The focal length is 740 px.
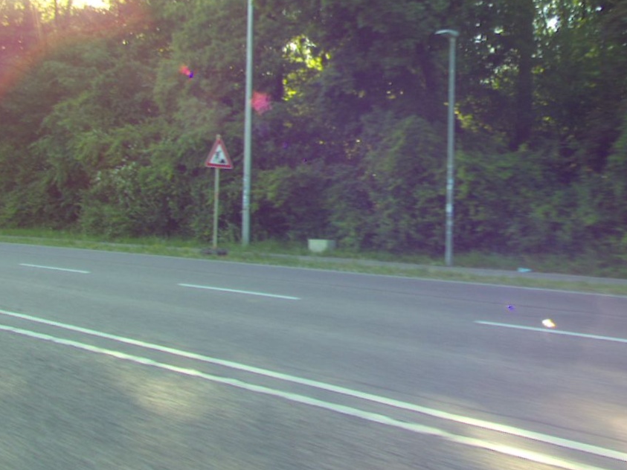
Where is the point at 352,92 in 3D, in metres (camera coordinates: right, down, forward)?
(1.25, -4.32, 22.93)

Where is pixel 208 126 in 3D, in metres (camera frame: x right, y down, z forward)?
(-3.79, -3.84, 26.93)

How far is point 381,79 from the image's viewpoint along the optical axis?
21619 millimetres

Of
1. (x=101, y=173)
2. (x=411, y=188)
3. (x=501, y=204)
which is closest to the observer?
(x=501, y=204)

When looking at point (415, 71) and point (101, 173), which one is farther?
point (101, 173)

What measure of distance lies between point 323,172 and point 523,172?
729cm

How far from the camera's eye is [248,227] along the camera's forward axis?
23.2 meters

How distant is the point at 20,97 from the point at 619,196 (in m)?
30.3

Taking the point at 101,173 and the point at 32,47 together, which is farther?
the point at 32,47

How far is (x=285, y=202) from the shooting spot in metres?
22.2

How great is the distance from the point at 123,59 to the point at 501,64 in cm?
1865

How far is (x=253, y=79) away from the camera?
27.8 metres

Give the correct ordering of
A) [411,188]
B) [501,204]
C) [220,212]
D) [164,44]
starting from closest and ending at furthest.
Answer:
[501,204], [411,188], [220,212], [164,44]

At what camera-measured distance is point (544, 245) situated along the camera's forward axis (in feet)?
53.8

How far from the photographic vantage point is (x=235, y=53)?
2723 centimetres

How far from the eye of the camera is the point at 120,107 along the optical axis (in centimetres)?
3224

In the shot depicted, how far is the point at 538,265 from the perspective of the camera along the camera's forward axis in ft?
52.7

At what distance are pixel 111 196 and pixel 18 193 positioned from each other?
330 inches

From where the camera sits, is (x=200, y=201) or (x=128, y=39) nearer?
(x=200, y=201)

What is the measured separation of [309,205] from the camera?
74.6ft

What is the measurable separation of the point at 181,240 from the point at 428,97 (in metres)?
10.1

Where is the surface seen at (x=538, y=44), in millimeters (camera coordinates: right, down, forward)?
(9363, -7682, 29992)

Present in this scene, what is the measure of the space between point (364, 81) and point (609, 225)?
8.58 meters
